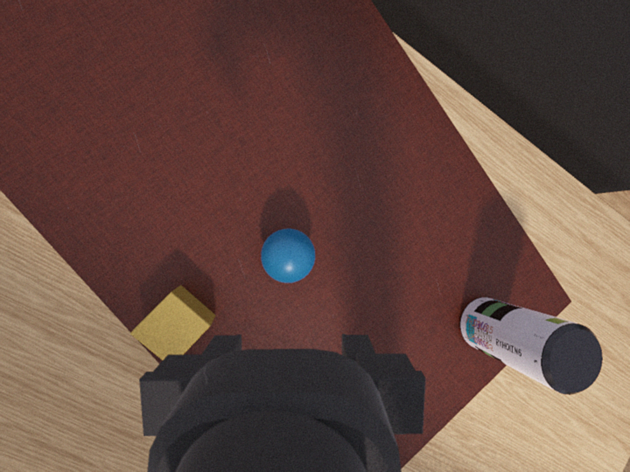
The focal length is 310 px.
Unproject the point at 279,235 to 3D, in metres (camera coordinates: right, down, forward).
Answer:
(-0.035, 0.000, 0.308)

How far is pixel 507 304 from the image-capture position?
358 millimetres

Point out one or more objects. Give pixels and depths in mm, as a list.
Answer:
- can [535,343]: 288 mm
- block [174,323]: 296 mm
- ball [288,255]: 297 mm

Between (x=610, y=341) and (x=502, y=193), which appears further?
(x=610, y=341)

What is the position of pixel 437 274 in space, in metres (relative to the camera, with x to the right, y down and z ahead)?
(0.153, 0.048, 0.388)

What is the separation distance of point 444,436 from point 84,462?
1.346 feet

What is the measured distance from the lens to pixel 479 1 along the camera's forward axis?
0.503 m

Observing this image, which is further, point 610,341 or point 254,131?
point 610,341

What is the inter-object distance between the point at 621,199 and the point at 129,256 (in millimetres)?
1657

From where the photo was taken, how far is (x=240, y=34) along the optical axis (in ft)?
1.118

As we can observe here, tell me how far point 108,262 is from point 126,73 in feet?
0.644

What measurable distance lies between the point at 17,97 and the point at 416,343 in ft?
1.650

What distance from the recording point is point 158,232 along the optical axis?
32.8 centimetres

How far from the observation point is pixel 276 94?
1.145 feet

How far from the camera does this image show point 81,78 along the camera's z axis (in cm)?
31.3

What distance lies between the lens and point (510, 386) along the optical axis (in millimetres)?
412

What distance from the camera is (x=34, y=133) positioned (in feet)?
1.005

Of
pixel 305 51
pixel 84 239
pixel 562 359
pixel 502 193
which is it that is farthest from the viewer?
pixel 502 193
